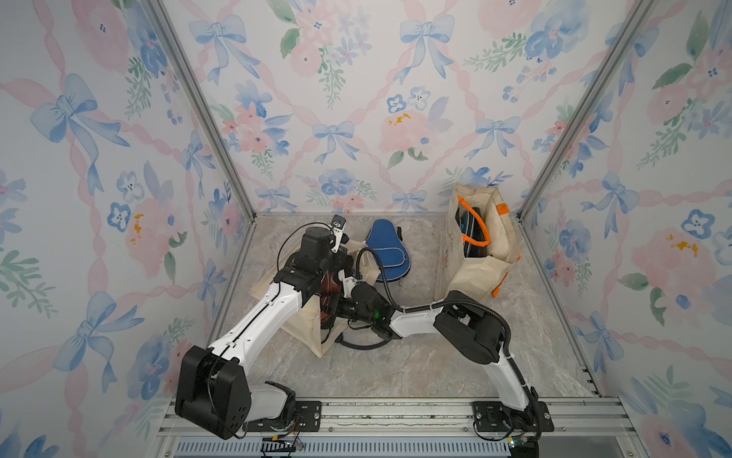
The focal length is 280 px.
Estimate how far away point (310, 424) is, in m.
0.749
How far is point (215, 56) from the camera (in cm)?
79.8
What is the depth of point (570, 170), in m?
0.990
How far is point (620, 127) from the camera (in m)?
0.793
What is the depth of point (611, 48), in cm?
78.0
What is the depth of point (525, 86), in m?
0.865
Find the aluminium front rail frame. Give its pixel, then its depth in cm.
(336, 419), 76.5 cm
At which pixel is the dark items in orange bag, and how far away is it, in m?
(470, 227), 0.932 m
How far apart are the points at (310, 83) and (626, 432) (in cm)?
129.8
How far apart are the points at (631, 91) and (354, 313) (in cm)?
94.7
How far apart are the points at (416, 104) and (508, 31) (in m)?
0.296
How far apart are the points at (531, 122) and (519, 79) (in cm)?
15.7
